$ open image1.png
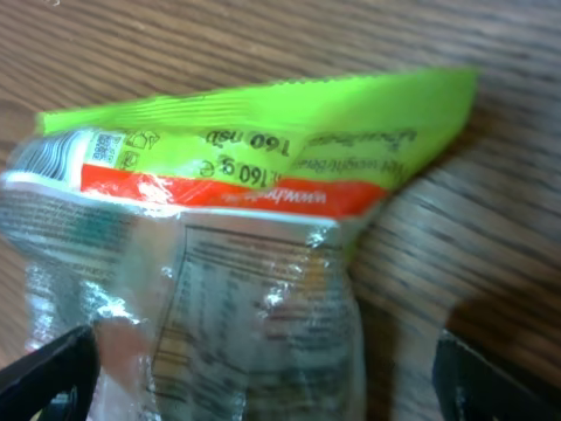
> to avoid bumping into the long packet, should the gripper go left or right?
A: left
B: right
B
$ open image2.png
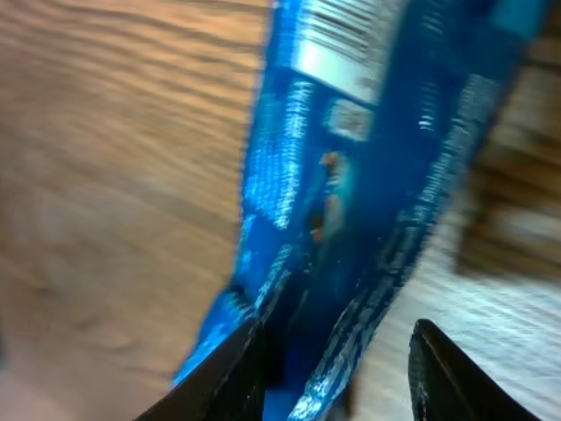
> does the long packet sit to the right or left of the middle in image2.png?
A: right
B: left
A
